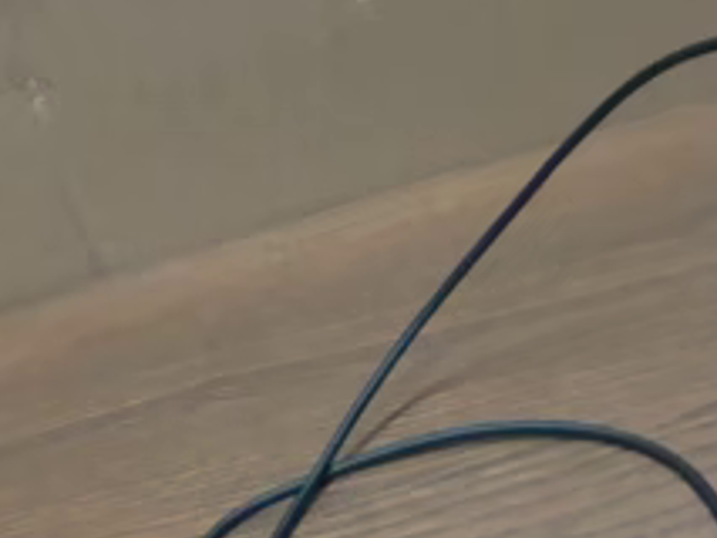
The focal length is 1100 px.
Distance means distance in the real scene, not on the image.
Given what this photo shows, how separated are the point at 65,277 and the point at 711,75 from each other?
38.5 cm

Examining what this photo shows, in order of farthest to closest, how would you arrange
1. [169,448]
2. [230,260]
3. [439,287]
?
[230,260] → [439,287] → [169,448]

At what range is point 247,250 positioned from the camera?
62.1 centimetres

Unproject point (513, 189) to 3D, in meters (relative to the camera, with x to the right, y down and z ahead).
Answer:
(0.079, -0.042, 0.585)

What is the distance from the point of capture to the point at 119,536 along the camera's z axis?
1.387 ft

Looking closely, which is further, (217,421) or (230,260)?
(230,260)

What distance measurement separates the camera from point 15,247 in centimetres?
64.3

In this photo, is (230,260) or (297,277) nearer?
(297,277)

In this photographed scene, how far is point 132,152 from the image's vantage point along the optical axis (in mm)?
620

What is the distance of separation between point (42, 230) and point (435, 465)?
0.331 metres

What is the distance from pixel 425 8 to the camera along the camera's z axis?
1.935 feet

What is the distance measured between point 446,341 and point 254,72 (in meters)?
0.210

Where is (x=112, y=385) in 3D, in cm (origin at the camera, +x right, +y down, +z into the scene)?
(-12.2, 5.7, 53.0)

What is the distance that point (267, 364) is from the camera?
0.503 meters

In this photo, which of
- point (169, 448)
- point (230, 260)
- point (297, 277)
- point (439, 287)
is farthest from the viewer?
point (230, 260)

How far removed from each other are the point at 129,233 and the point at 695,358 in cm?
34.6

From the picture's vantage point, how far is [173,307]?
1.918 feet

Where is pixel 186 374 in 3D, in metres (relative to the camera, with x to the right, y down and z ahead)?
(-0.083, 0.051, 0.519)

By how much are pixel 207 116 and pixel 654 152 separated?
0.787ft

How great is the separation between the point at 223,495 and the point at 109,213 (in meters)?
0.259

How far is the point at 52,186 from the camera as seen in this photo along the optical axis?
2.058 ft

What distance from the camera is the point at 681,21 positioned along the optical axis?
0.598 meters
